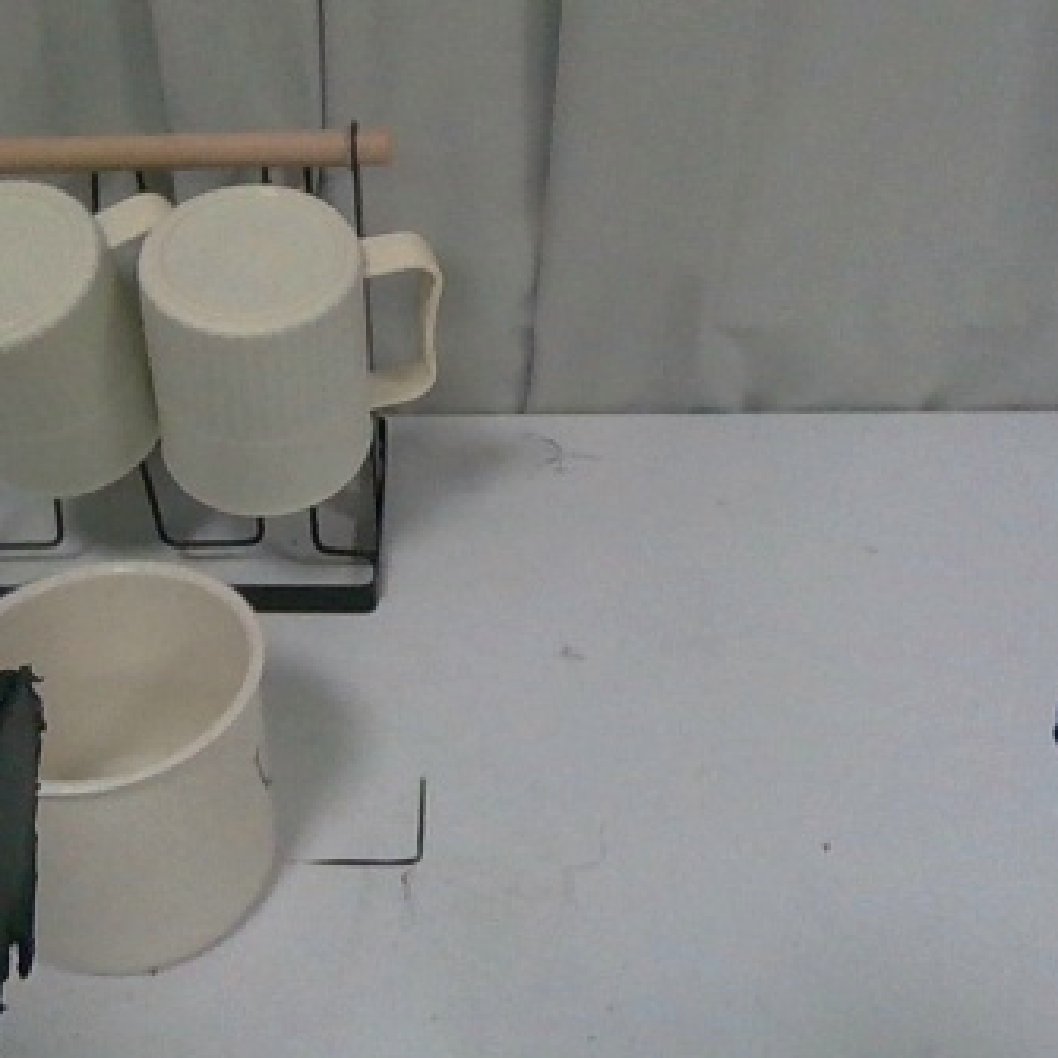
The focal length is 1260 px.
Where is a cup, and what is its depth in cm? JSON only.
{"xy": [156, 822], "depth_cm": 33.3}
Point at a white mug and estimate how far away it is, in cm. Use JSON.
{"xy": [254, 270], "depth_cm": 41.8}
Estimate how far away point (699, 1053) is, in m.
0.344
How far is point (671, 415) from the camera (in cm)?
63.1
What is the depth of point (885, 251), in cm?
56.3
